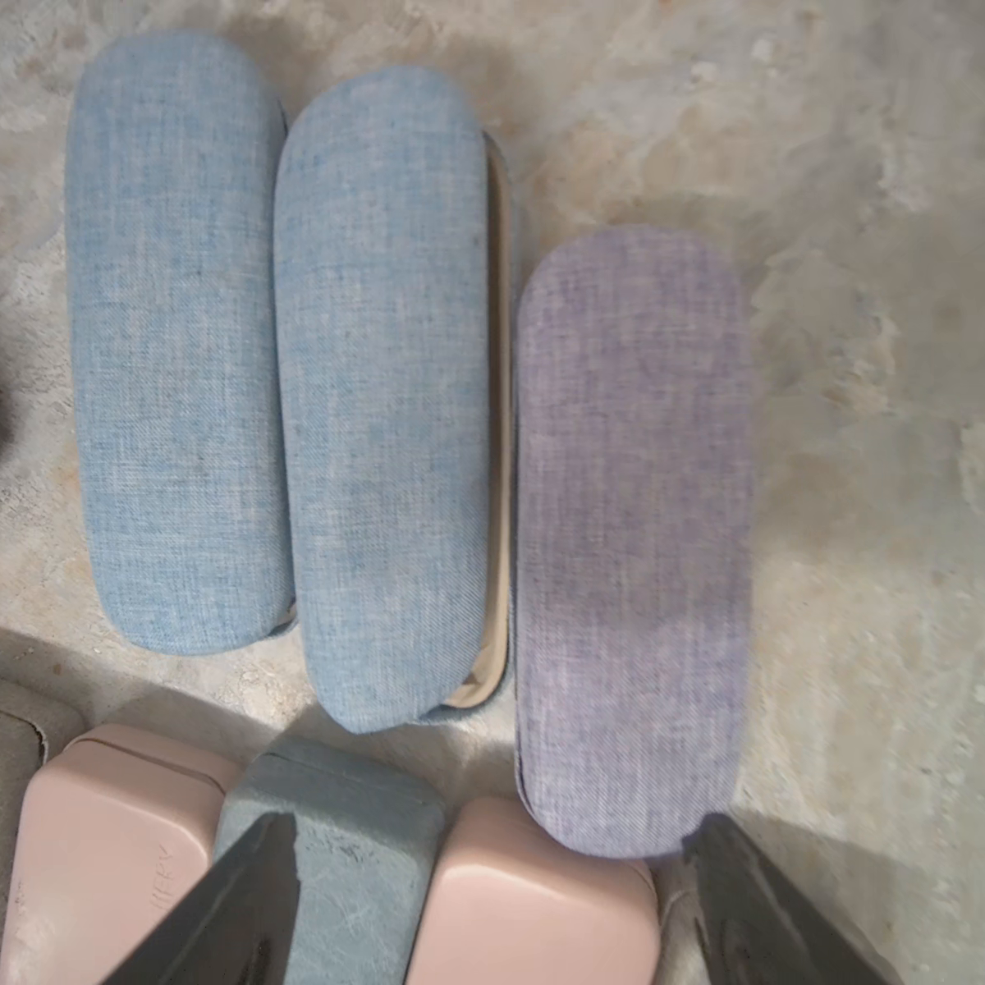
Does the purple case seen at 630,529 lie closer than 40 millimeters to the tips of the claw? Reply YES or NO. NO.
